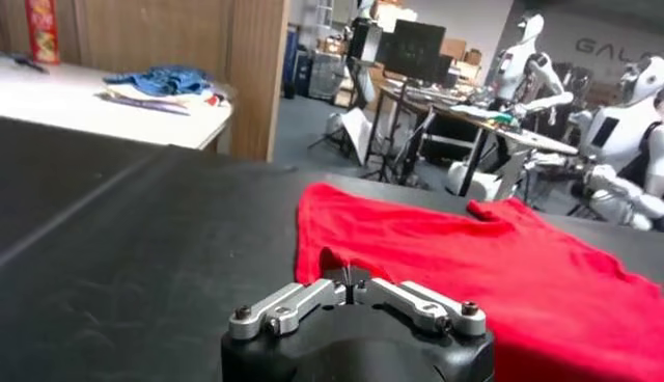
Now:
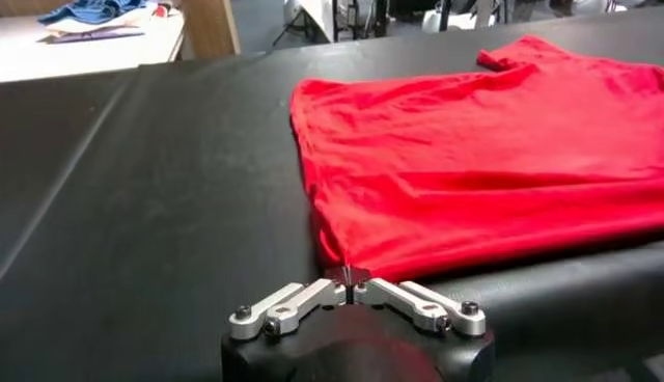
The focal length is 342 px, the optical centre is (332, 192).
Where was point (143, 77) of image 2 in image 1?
[167, 156]
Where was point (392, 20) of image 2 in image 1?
[421, 159]
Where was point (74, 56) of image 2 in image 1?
[116, 117]
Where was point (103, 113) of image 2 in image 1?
[107, 183]
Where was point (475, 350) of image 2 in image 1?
on the gripper
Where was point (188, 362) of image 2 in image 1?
out of view
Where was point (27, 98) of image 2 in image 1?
[47, 145]
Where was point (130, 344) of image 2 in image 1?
out of view
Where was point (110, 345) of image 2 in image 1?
out of view
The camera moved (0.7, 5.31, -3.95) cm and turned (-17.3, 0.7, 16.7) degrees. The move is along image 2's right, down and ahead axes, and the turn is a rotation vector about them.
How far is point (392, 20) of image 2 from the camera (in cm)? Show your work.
In image 1: (421, 159)
Lens distortion: small
With the camera's turn undone = (421, 159) rotated by (17.3, -0.7, -16.7) degrees = (394, 23)
Disparity in y = 23 - 20 = 3 px, too small to triangulate
Depth ≈ 361.9 cm
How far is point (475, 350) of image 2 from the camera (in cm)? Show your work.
In image 1: it moves with the camera, so can't triangulate
Depth ≈ 14.5 cm
